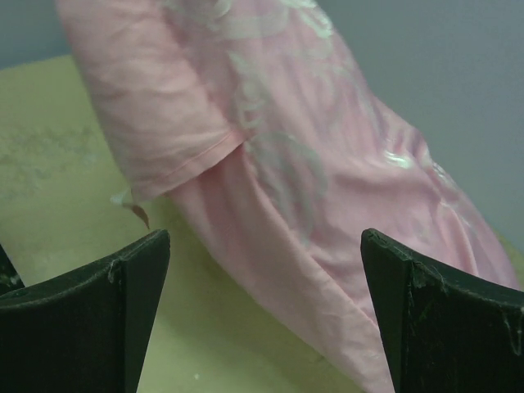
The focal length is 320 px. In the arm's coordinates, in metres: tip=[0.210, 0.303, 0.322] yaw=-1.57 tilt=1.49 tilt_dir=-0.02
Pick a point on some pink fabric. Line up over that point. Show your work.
Pink fabric: at (239, 110)
Going straight down, the gripper lands at: (207, 350)
Error right in the image ≈ -0.014 m (measured parallel to the ground, though from here the point appears right of the landing spot)
Error up in the image ≈ 0.104 m
Image right, in the arm's axes = (cos(yaw), sin(yaw)) = (cos(-1.57), sin(-1.57)) = (0.001, -1.000)
Image up, in the arm's axes = (-sin(yaw), cos(yaw)) = (1.000, 0.001)
Move = error right × image right + error up × image up = -0.014 × (0.001, -1.000) + 0.104 × (1.000, 0.001) = (0.104, 0.014) m
New position = tip + move = (0.210, 0.303) + (0.104, 0.014) = (0.314, 0.317) m
Distance to move = √(0.104² + 0.014²) = 0.105 m
Lined up to begin with (within 0.02 m)? 0.105 ≥ 0.02, so no
